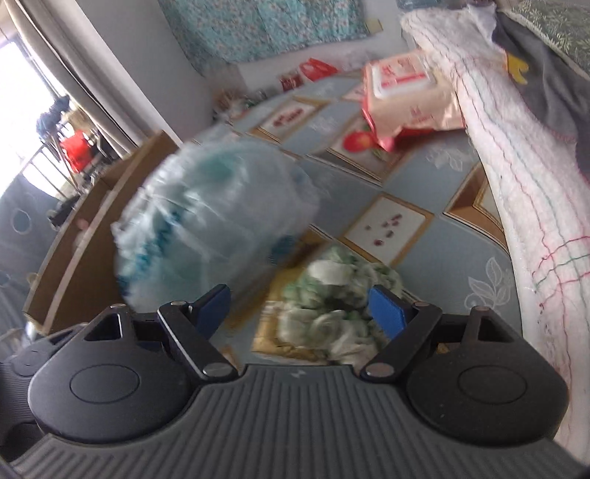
What's the camera depth reading for the spot at (98, 141)? Measure in centimetres. Reply in plain English.
The spot at (98, 141) has a depth from the camera of 150.0 centimeters.
Tell me the distance between the spot at (384, 30) and the spot at (218, 109). Measure in centimetres. Reply in plain English.
The segment joining the spot at (384, 30) and the spot at (218, 109) has a length of 129.2 centimeters.
i need the depth for the spot at (296, 231)
Measure in centimetres. Reply in plain English.
From the lens, the spot at (296, 231) is about 26.7 centimeters away.
I'm trying to figure out if the spot at (185, 329) or the spot at (218, 109) is closer to the camera. Which? Reply in plain English.
In the comparison between the spot at (185, 329) and the spot at (218, 109), the closer to the camera is the spot at (185, 329).
